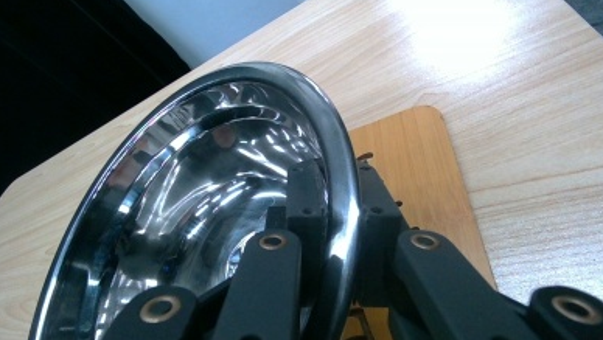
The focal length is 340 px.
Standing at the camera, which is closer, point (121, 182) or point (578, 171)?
point (578, 171)

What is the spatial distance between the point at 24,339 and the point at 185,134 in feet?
0.816

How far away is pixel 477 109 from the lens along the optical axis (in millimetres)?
166

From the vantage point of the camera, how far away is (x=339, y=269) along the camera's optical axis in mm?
74

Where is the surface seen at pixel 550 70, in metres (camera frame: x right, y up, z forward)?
(0.116, 0.046, 0.156)

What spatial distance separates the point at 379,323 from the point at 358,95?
0.462 ft

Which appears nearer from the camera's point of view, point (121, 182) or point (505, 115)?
point (505, 115)

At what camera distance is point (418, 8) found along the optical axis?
23.8 cm

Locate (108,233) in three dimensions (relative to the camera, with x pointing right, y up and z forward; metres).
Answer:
(-0.105, -0.035, 0.182)

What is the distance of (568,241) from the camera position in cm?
11.7

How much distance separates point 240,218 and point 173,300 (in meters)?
0.117

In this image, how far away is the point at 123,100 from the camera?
1450 millimetres

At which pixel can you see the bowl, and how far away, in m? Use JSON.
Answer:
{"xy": [196, 216], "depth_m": 0.186}

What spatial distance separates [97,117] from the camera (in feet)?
4.571

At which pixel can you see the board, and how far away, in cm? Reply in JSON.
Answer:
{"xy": [425, 170], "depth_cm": 16.0}

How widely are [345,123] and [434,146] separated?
0.063 metres

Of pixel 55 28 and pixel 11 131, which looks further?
pixel 55 28

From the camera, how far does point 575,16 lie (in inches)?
6.54

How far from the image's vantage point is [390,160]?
17.4cm
